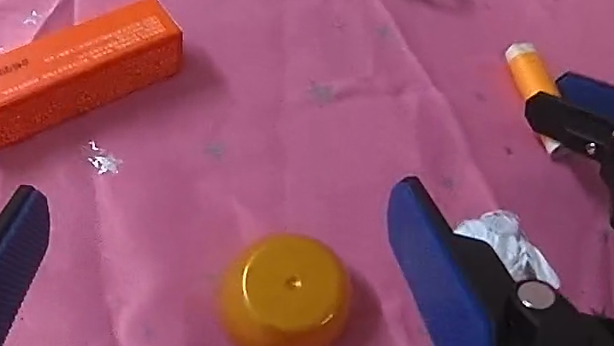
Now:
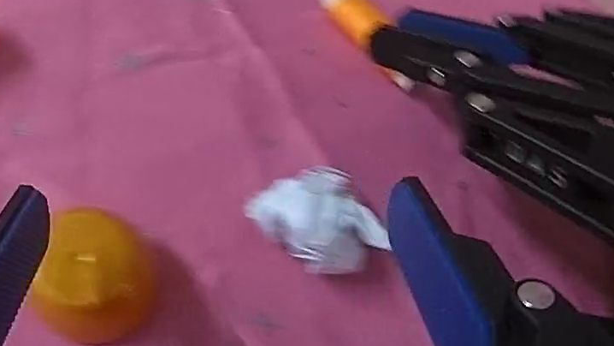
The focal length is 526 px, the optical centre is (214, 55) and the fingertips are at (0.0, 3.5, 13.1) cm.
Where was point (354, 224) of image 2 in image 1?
[533, 266]
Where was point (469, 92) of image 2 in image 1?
out of view
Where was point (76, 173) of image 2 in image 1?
[268, 197]
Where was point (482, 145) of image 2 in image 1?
out of view
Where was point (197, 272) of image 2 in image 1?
[383, 302]
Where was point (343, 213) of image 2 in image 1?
[525, 255]
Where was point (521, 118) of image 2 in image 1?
out of view
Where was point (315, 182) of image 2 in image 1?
[498, 224]
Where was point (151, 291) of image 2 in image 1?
[343, 317]
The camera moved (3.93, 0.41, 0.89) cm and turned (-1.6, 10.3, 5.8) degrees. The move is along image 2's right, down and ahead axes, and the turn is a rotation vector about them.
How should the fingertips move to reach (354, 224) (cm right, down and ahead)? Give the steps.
In image 1: (533, 266)
Lens distortion: too large to triangulate
Depth ≈ 14.3 cm
Right of the camera ≈ 4.0 cm
Down from the camera ≈ 4.9 cm
From the fingertips = (right, down, depth) − fingertips = (4.0, 4.9, 14.3) − (0.0, 3.5, 13.1) = (4.0, 1.4, 1.2) cm
Would the fingertips close on that exact spot? maybe
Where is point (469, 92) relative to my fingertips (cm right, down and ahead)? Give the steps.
In image 1: out of view, so can't triangulate
Depth ≈ 15.4 cm
Right of the camera ≈ 8.2 cm
Down from the camera ≈ 1.2 cm
From the fingertips = (right, down, depth) − fingertips = (8.2, 1.2, 15.4) − (0.0, 3.5, 13.1) = (8.2, -2.3, 2.3) cm
Would the fingertips close on that exact spot? no
